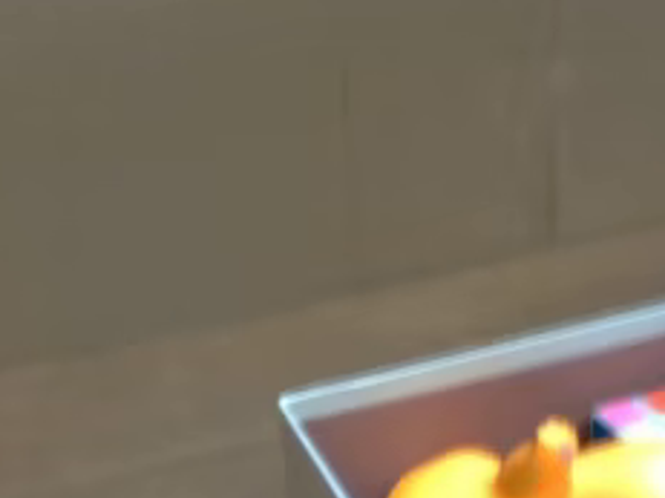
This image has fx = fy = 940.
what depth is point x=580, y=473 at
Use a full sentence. The estimated depth of point x=580, y=473 from the camera is 13.1 in.
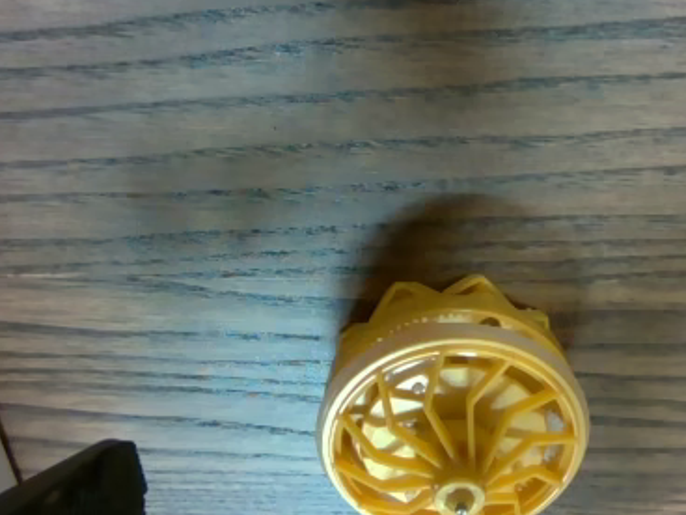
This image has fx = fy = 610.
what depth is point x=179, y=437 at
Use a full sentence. The estimated depth of point x=179, y=437 from the camera is 5.8 in.
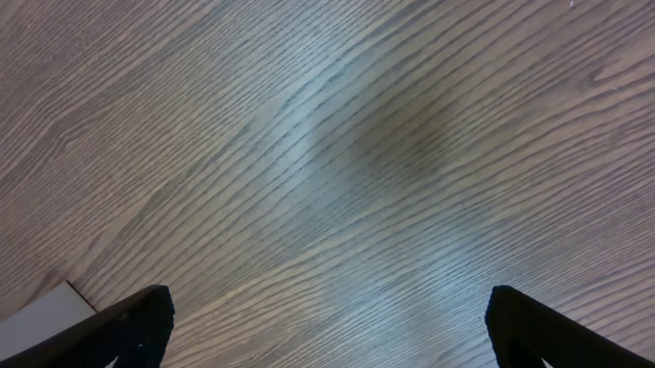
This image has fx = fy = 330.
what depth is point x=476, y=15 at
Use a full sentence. The estimated depth of point x=476, y=15 from the camera is 9.6 in.
